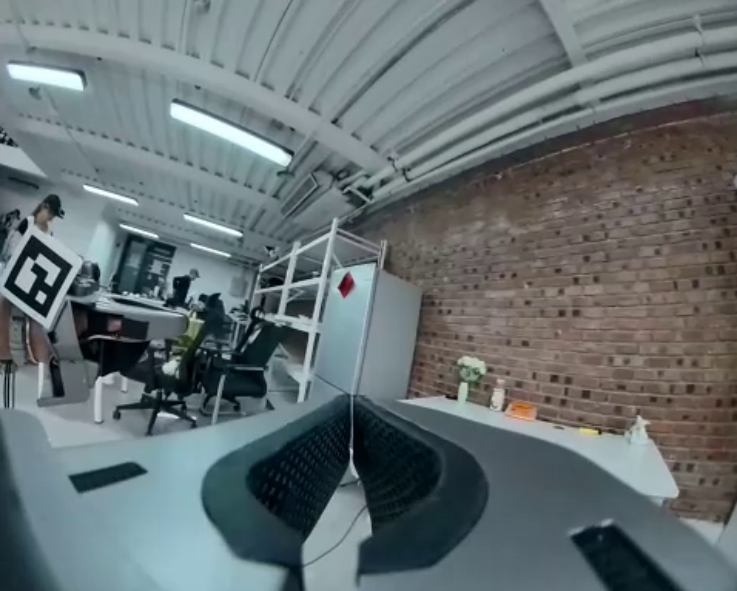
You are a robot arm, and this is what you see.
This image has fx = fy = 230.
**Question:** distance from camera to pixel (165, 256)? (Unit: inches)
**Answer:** 161.4 inches

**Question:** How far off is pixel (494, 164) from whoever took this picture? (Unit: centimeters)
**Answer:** 154.7 centimeters

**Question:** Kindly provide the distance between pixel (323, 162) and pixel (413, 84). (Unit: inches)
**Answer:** 54.3 inches

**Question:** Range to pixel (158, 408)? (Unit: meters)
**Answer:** 1.328 meters

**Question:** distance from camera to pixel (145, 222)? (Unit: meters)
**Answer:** 3.748 meters

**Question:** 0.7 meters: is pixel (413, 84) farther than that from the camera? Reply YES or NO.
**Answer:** YES

